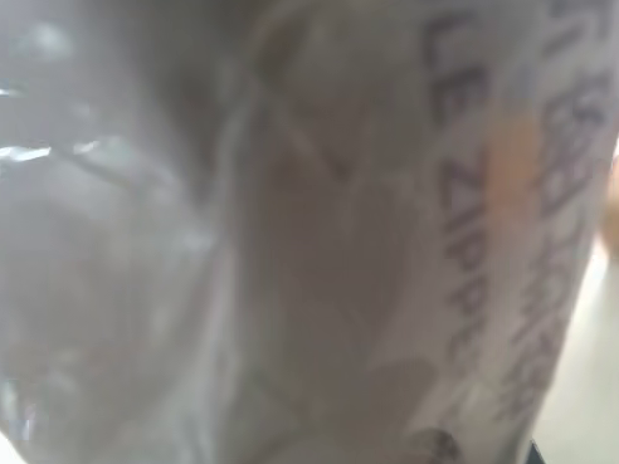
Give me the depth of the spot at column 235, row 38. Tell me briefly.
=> The depth is 10.2 cm.
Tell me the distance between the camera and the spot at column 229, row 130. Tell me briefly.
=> Depth: 10.7 cm.
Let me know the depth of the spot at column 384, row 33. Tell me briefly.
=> The depth is 10.2 cm.
